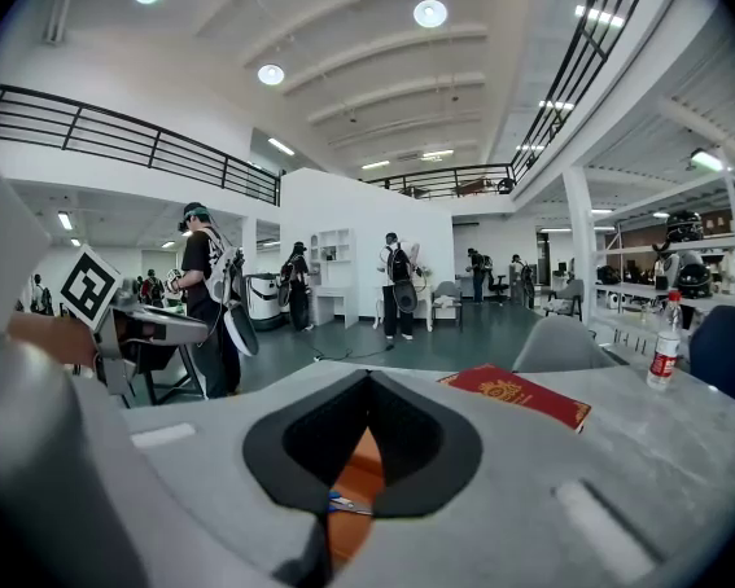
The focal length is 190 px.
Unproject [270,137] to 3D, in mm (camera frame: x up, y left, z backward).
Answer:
(4762, 3068, -4609)

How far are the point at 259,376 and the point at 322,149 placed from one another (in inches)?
286.75

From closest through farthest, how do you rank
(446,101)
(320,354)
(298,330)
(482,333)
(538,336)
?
(538,336) < (320,354) < (482,333) < (298,330) < (446,101)

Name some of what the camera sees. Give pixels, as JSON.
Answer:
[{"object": "scissors", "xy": [348, 505]}, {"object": "orange floor", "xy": [357, 466]}]

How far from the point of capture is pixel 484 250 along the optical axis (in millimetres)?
4914

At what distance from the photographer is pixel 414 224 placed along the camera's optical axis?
3360 mm

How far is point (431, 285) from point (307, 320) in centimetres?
228.0

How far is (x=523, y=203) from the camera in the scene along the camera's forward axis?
3.33 metres

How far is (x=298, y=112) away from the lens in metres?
4.55

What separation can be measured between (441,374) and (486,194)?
5.22 meters

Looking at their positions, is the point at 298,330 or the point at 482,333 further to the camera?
the point at 298,330

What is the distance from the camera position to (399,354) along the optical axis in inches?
93.05

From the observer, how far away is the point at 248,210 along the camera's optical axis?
3689 mm

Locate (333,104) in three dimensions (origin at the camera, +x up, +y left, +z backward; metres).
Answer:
(5.814, 1.087, -4.406)

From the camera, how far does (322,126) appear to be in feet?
17.13

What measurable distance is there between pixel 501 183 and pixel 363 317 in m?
4.86

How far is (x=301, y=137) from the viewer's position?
499.4 cm

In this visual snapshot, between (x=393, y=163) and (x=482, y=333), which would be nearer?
(x=482, y=333)
